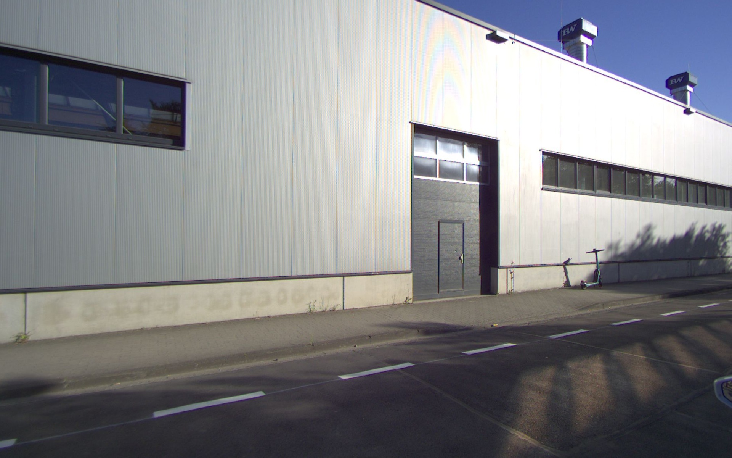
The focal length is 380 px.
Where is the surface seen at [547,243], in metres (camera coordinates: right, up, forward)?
(5.67, -0.37, 11.91)

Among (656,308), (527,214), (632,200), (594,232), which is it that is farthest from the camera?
(632,200)

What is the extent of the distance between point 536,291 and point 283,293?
7.19 m

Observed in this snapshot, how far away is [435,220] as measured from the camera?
32.7ft

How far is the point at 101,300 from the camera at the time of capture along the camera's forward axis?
19.8ft

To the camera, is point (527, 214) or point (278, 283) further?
point (527, 214)

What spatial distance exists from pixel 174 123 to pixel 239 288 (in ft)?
10.1

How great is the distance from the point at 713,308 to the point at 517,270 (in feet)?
14.3

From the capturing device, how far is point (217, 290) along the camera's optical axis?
6.96 m

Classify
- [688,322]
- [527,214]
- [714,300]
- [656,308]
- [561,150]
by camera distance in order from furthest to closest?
[561,150], [527,214], [714,300], [656,308], [688,322]

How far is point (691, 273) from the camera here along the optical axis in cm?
1564

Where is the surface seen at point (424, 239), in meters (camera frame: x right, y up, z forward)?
(1.44, -0.20, 9.73)

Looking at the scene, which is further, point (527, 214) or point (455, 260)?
point (527, 214)

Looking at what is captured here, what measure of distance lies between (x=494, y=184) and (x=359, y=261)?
190 inches

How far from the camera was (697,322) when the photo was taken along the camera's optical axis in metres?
6.58

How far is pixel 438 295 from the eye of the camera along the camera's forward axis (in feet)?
32.4

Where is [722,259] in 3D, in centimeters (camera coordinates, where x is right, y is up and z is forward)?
(1808, -137, 1919)

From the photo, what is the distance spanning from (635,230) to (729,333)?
33.9 feet

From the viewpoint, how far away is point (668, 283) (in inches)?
492

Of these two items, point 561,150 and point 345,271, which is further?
point 561,150

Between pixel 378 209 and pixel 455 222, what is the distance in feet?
9.04

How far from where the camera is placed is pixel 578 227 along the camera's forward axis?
1279 centimetres

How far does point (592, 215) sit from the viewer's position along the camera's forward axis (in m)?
13.2
